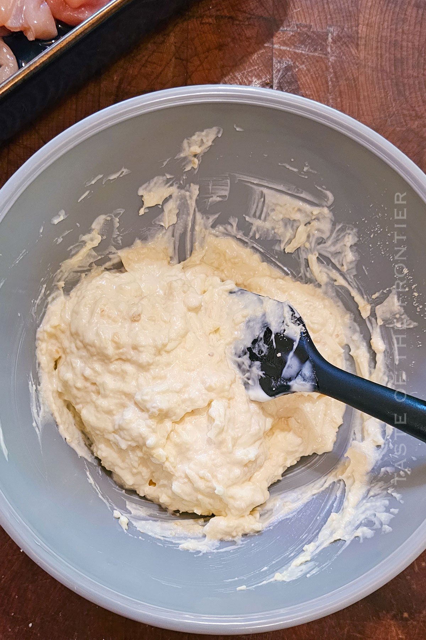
Quick one: depth of the spatula head in centimeters? -> around 35.9 cm
How far is point column 26, row 305 from where the picture was taken in centimeters? -> around 34.0 cm
From the camera's point of view, is point column 122, row 315 more than 22 cm away? -> yes
How far into the scene is point column 301, row 215, counting from the camera in centimeters? -> around 37.4 cm
Depth to point column 43, row 418, please. I need it in centimeters. -> around 34.8 cm
How long would a straight line from point column 122, row 315 to the spatula head located at column 274, row 350 be in centimeters? -> around 8.8 cm
